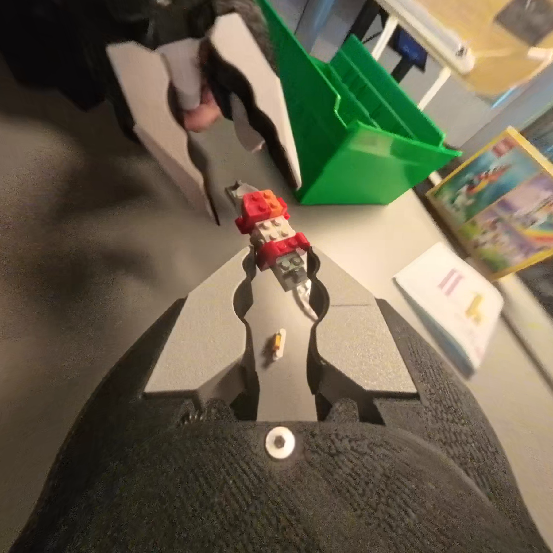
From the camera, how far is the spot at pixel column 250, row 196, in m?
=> 0.143 m
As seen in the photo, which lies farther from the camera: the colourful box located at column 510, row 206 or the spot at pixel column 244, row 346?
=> The colourful box located at column 510, row 206
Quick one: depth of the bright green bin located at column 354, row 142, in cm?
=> 20.6 cm
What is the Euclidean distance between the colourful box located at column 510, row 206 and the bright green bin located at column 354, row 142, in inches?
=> 13.0 in
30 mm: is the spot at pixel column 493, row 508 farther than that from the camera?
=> Yes
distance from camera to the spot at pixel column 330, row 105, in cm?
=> 20.5 cm
